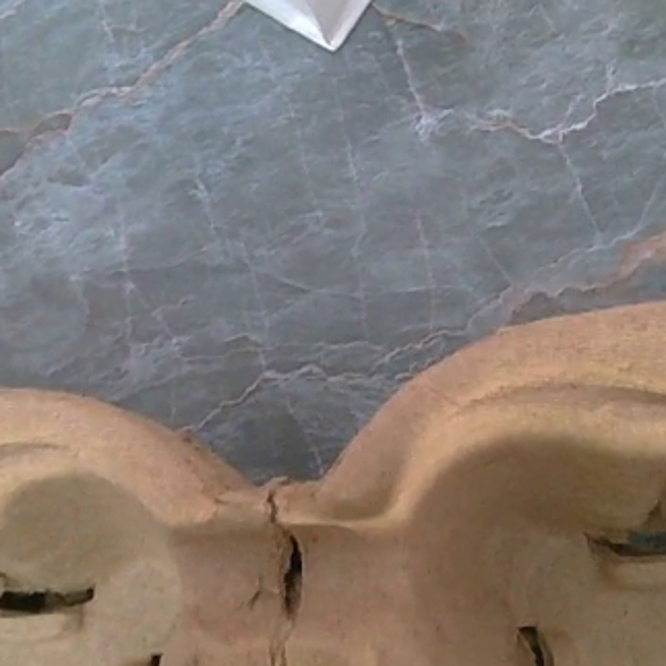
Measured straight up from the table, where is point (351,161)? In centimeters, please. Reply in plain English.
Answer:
Its height is 0 centimeters.
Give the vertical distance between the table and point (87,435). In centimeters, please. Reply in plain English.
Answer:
It's 7 centimeters up.
